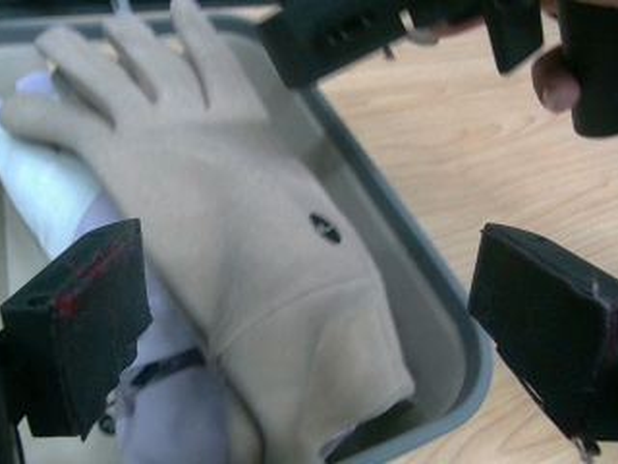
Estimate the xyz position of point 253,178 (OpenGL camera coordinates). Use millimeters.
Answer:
(-21, 20, -154)

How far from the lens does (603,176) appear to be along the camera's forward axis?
0.40m

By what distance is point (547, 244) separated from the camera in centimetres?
9.0

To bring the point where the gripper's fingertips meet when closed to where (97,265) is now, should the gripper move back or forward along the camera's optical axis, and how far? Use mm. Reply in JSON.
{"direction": "back", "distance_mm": 42}

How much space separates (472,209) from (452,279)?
0.18 metres

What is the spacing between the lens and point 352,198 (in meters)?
0.21

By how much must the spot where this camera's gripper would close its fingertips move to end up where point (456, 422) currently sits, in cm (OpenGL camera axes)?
(4.8, -5.5, -2.7)

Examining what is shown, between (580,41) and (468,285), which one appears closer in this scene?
(580,41)

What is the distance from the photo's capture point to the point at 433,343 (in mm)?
174

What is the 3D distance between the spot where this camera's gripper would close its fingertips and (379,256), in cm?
9.0

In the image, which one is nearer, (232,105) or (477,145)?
(232,105)

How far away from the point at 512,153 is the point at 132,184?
1.163ft

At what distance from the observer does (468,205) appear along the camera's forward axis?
339 millimetres

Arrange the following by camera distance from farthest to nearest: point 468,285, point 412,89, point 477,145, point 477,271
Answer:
point 412,89 > point 477,145 > point 468,285 > point 477,271

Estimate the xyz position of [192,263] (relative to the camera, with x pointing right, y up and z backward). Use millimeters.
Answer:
(-37, -10, -130)

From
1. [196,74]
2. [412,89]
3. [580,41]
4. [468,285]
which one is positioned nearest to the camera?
[580,41]

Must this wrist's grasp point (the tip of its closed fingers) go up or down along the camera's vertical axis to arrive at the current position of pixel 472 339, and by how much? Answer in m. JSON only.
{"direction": "down", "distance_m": 0.034}

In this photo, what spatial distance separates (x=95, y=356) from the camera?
7.0cm

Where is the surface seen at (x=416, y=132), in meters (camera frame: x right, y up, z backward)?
(0.095, 0.090, -0.387)

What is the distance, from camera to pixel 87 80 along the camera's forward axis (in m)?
0.17

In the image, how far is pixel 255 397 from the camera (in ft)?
0.34

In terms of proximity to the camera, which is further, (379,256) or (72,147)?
(379,256)

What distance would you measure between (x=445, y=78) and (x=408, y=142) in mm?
133

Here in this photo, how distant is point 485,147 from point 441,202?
97 mm

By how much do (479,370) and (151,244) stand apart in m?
0.12

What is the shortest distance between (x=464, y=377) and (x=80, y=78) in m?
0.20

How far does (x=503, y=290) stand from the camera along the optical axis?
0.09 metres
